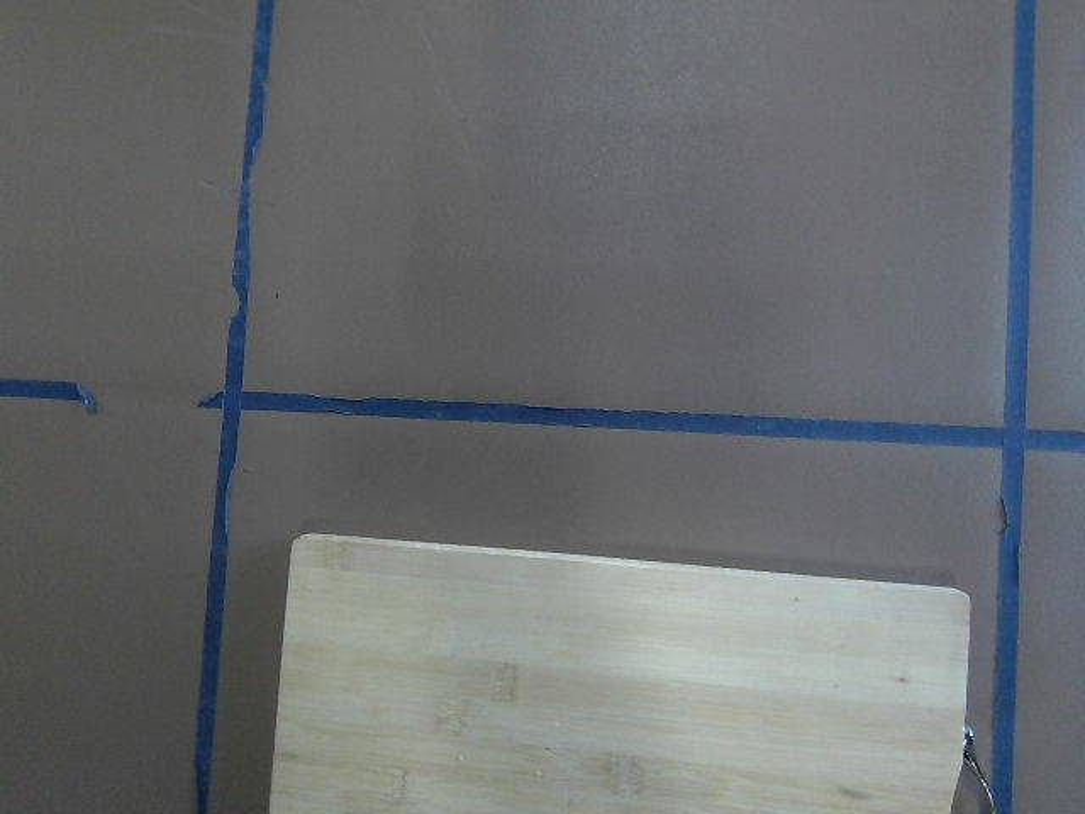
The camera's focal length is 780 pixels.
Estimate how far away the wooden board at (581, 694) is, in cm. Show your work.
Actual size: about 33.4 cm
Edge pixels: (282, 673), (962, 722)
Size in pixels = sqrt((962 - 282)^2 + (722 - 673)^2) = 682 px
Depth = focal length * actual size / size in pixels = 780 * 33.4 / 682 = 38.2 cm
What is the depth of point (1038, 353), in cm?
39.2
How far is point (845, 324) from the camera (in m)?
0.40
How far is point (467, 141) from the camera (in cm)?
42.5
